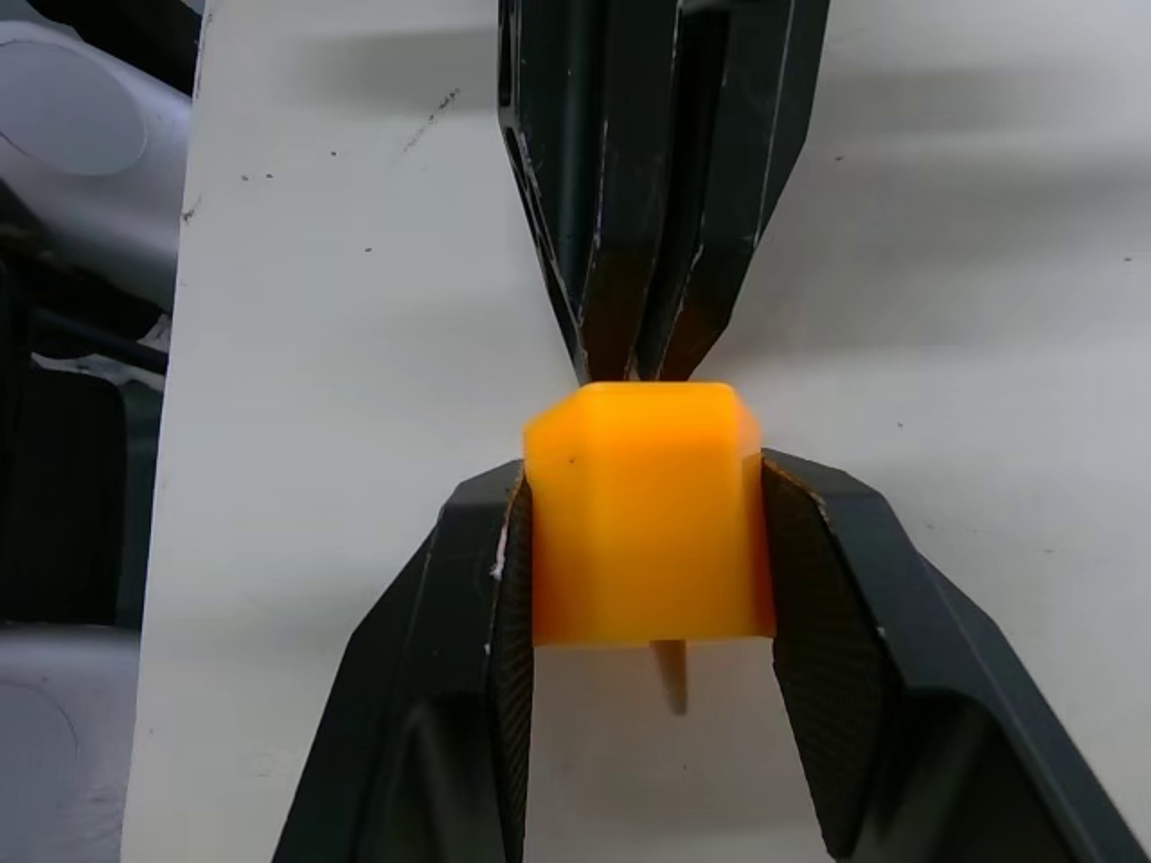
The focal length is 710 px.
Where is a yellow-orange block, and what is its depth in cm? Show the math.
Position in the image: (646, 509)
Edges: (640, 382), (654, 643)
Apparent size = √((654 − 640)² + (643 − 382)²) = 261 px
Actual size ≈ 3.0 cm
Depth = focal length × actual size ÷ apparent size = 710 × 3.0 ÷ 261 = 8.2 cm
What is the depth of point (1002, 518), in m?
0.103
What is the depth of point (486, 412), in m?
0.109
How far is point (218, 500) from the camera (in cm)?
10.5
